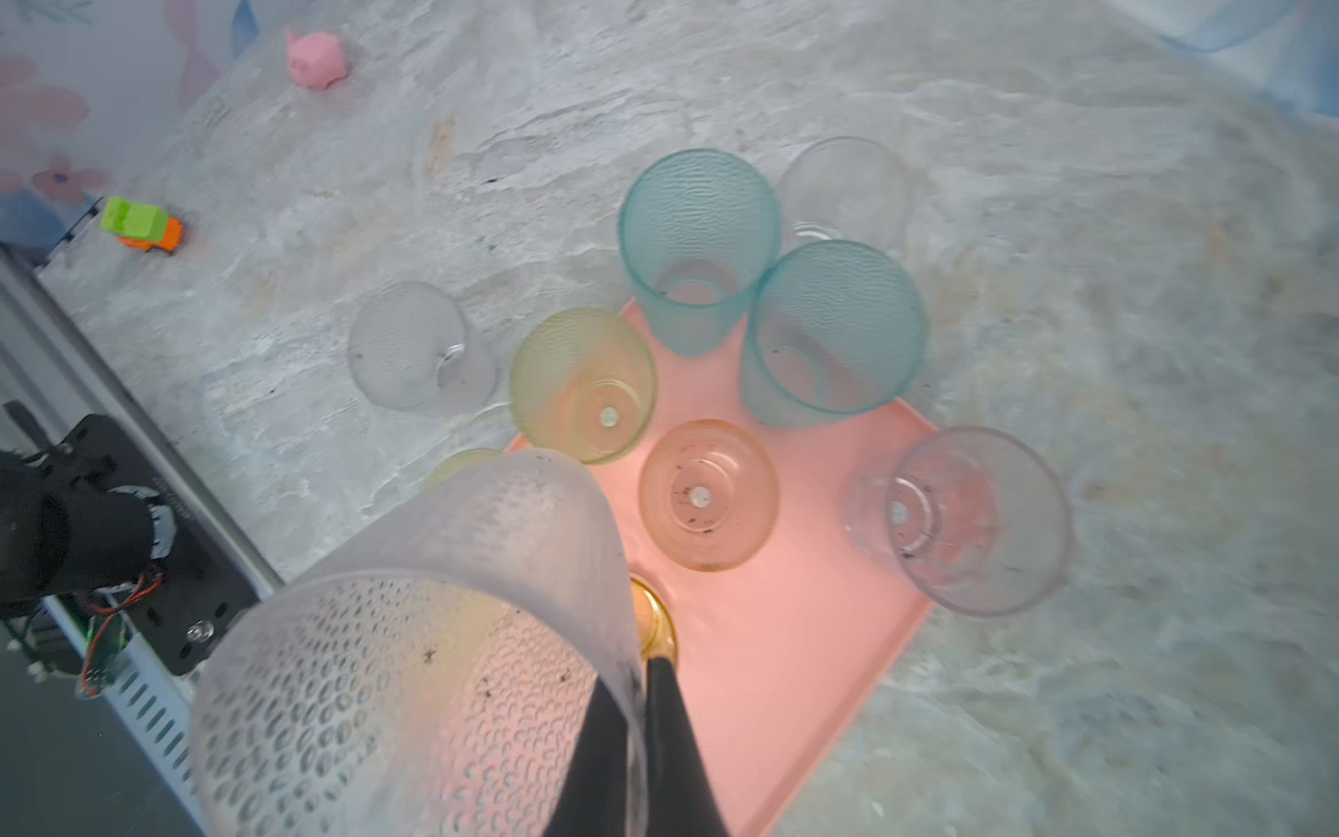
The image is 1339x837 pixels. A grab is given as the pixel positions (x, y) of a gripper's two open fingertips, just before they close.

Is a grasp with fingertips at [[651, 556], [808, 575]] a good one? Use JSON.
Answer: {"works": false, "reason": "slips"}

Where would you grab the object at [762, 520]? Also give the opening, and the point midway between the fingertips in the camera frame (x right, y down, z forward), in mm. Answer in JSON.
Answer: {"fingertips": [[685, 416], [727, 577]], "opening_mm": 90, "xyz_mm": [41, 42, 274]}

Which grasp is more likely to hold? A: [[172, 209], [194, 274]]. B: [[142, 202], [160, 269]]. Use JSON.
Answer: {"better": "B", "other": "slips"}

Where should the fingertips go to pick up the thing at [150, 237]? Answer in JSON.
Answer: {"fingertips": [[144, 264], [165, 206]]}

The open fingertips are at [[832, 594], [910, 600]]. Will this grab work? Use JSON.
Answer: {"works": false, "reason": "finger_hits_object"}

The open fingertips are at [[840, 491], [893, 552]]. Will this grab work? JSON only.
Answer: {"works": false, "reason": "finger_hits_object"}

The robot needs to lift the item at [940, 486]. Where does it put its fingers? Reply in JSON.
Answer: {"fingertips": [[878, 584], [939, 423]]}

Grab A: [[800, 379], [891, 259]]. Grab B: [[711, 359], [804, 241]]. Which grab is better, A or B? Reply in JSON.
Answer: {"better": "B", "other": "slips"}

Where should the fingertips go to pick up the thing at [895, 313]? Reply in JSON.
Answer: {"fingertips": [[711, 363], [798, 241]]}

